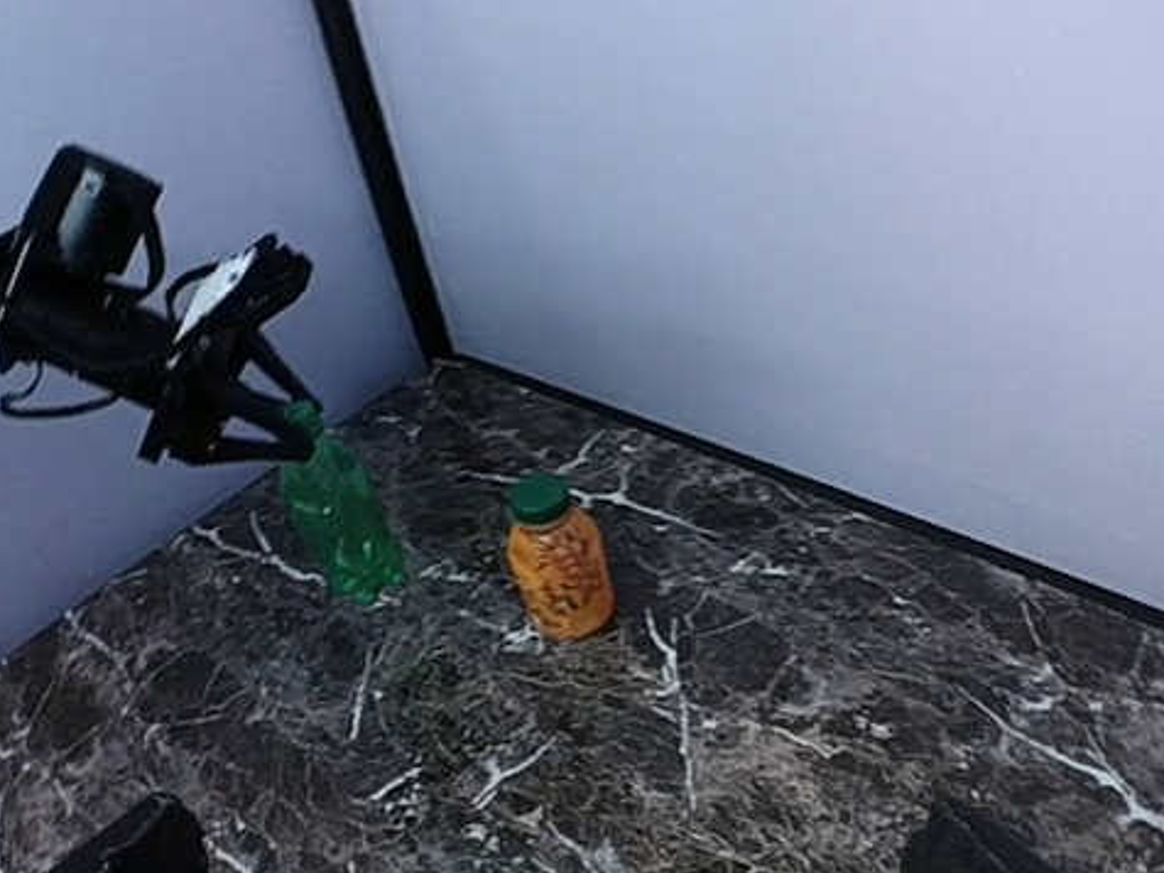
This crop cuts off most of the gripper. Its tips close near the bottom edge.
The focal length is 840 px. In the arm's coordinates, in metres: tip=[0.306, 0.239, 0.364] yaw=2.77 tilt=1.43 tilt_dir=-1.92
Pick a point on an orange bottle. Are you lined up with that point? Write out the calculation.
Orange bottle: pixel (555, 545)
Spot straight below the gripper: below the picture
Error right in the picture ≈ -0.052 m
Error up in the picture ≈ 0.361 m
Picture right, in the arm's axes = (cos(yaw), sin(yaw)) = (cos(2.77), sin(2.77)) = (-0.932, 0.363)
Picture up, in the arm's axes = (-sin(yaw), cos(yaw)) = (-0.363, -0.932)
Move = error right * picture right + error up * picture up = -0.052 * (-0.932, 0.363) + 0.361 * (-0.363, -0.932) = (-0.083, -0.355) m
Goal = tip + move = (0.306, 0.239) + (-0.083, -0.355) = (0.223, -0.116) m
Length of the move = sqrt((-0.083)^2 + (-0.355)^2) = 0.365 m
Lined up (within 0.02 m)? 0.365 >= 0.02, so no
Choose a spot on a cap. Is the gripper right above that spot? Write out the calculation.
Cap: pixel (537, 501)
Spot straight below the gripper: below the picture
Error right in the picture ≈ -0.059 m
Error up in the picture ≈ 0.373 m
Picture right, in the arm's axes = (cos(yaw), sin(yaw)) = (cos(2.77), sin(2.77)) = (-0.932, 0.363)
Picture up, in the arm's axes = (-sin(yaw), cos(yaw)) = (-0.363, -0.932)
Move = error right * picture right + error up * picture up = -0.059 * (-0.932, 0.363) + 0.373 * (-0.363, -0.932) = (-0.080, -0.369) m
Goal = tip + move = (0.306, 0.239) + (-0.080, -0.369) = (0.226, -0.130) m
Length of the move = sqrt((-0.080)^2 + (-0.369)^2) = 0.378 m
Lined up (within 0.02 m)? 0.378 >= 0.02, so no
